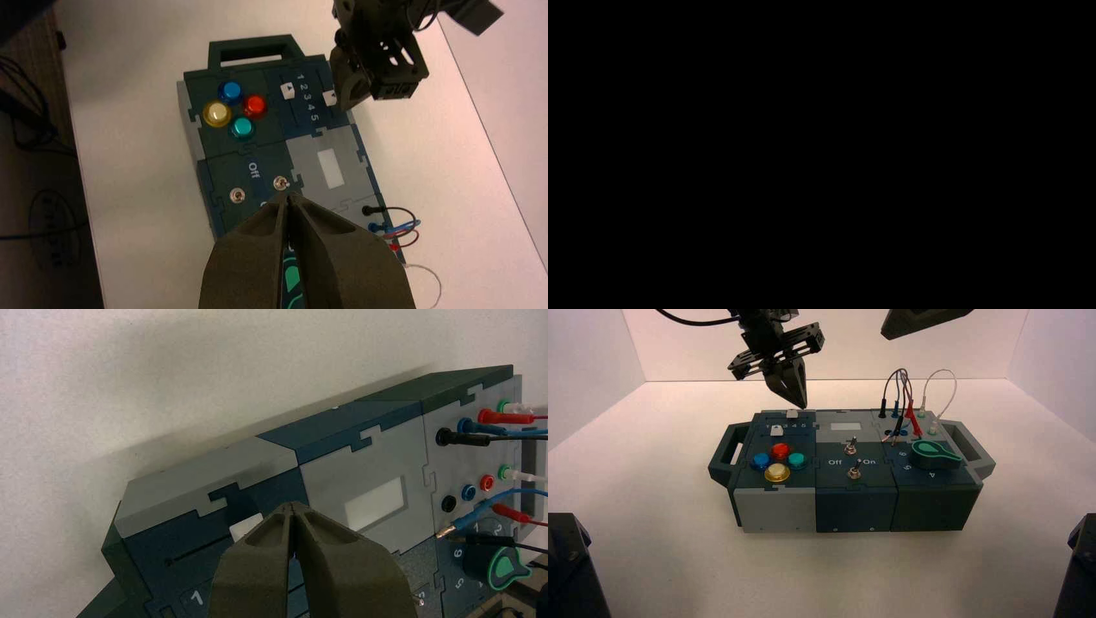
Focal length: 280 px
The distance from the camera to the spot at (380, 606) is 69 millimetres.
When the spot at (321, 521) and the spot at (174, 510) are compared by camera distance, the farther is the spot at (174, 510).
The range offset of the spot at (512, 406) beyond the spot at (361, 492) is 29 millimetres.
